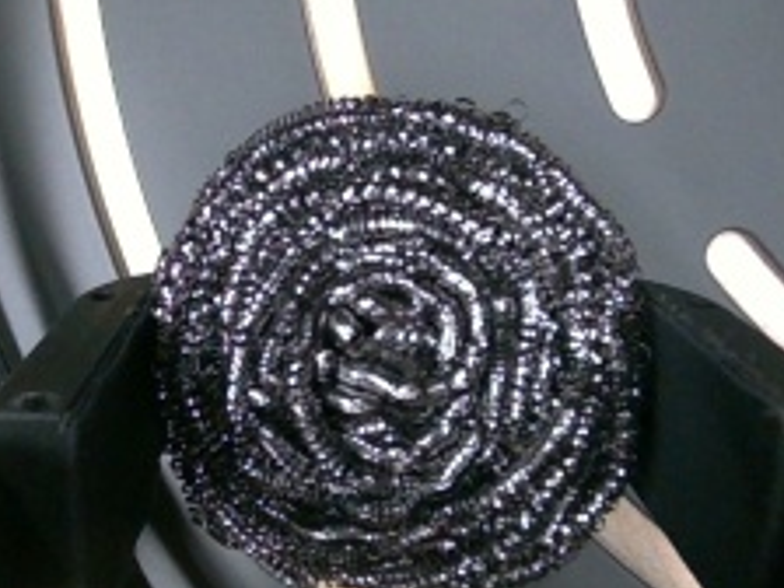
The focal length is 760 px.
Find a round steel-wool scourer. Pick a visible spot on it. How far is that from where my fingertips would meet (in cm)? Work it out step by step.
Where the fingertips would meet: at (373, 313), depth ≈ 11.2 cm
Round steel-wool scourer: at (400, 327), depth ≈ 6.9 cm
Ahead = object depth − fingertip depth = 6.9 − 11.2 = -4.3 cm
Right of the fingertips ≈ -0.1 cm
Down from the fingertips ≈ -0.1 cm
Distance = √(ahead² + right² + down²) = √((-4.3)² + (-0.1)² + (-0.1)²) = 4.3 cm
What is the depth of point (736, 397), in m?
0.067
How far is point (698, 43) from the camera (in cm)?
11.5
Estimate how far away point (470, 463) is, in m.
0.069
